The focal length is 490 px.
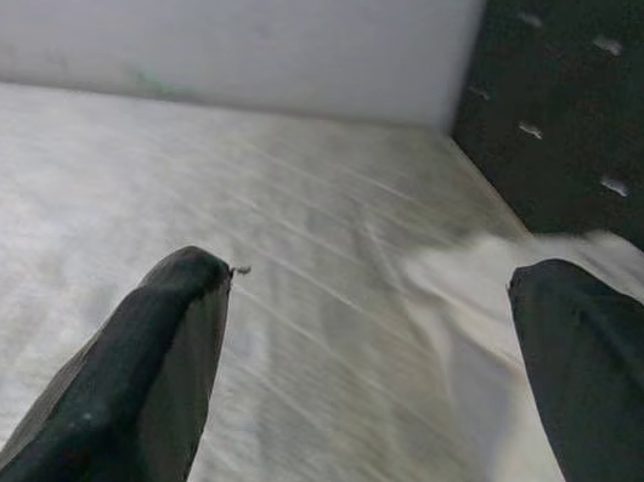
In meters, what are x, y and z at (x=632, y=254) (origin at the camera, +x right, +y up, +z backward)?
(0.407, -0.018, -0.636)

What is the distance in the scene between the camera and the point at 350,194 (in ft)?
3.231

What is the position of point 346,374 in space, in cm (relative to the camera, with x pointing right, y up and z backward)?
(3.0, -16.0, -58.5)

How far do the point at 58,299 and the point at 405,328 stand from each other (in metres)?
0.448

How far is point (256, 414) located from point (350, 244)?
377 millimetres

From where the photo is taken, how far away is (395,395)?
571 millimetres

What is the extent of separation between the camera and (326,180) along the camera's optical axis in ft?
3.355

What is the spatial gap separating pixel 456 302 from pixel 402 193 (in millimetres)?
494

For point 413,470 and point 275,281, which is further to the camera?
point 275,281

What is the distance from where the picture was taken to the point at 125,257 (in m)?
0.709

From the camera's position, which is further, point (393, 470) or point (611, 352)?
point (393, 470)

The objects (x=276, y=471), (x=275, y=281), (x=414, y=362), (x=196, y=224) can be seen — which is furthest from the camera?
(x=196, y=224)

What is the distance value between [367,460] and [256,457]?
0.111 metres

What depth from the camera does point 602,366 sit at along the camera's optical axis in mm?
70

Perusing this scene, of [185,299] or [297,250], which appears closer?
[185,299]

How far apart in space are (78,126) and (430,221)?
2.521ft

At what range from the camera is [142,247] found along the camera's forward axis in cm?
73.7

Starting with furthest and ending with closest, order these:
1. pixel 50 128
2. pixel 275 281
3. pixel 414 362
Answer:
1. pixel 50 128
2. pixel 275 281
3. pixel 414 362

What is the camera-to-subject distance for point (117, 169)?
3.044 ft

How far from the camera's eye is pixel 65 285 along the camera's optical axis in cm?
64.2

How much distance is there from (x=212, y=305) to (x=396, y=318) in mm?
618

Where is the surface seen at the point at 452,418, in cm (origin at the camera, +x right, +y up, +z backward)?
(14.9, -20.2, -55.5)

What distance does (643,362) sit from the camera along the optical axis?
6.5cm
